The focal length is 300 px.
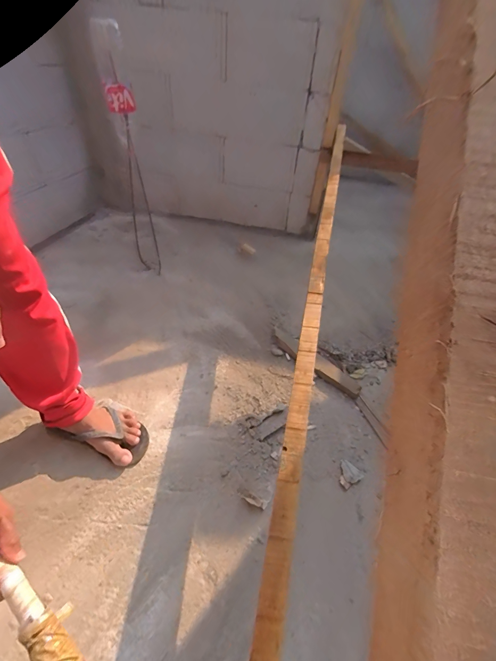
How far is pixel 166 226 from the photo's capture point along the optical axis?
1579 millimetres

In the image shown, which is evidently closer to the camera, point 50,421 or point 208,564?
point 208,564

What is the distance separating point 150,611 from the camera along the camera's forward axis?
1.680 ft

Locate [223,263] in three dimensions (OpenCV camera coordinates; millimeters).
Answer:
(-115, -314, 1403)

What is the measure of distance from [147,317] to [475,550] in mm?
1075

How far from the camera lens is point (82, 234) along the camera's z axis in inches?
57.86

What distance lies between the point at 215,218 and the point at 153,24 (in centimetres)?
77.8

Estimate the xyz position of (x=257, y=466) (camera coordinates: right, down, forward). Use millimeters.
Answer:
(23, 319, 706)

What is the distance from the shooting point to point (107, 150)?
4.861ft

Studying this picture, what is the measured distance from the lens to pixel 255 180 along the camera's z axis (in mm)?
1511

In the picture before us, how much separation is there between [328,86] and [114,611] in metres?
1.641

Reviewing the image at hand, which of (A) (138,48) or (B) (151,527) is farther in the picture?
(A) (138,48)

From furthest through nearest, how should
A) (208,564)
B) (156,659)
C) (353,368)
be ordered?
(353,368)
(208,564)
(156,659)

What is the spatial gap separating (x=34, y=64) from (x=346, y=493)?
1.978m

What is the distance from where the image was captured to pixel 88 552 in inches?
22.35

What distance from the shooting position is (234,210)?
5.296 ft

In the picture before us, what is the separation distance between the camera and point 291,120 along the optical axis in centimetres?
129.6

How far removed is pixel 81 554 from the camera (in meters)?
0.564

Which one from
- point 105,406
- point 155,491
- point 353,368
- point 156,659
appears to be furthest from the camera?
point 353,368

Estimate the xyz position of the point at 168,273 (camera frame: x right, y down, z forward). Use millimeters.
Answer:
(-336, -243, 1279)

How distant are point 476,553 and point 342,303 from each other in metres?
1.176

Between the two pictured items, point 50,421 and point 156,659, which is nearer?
point 156,659

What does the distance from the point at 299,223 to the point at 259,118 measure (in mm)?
501
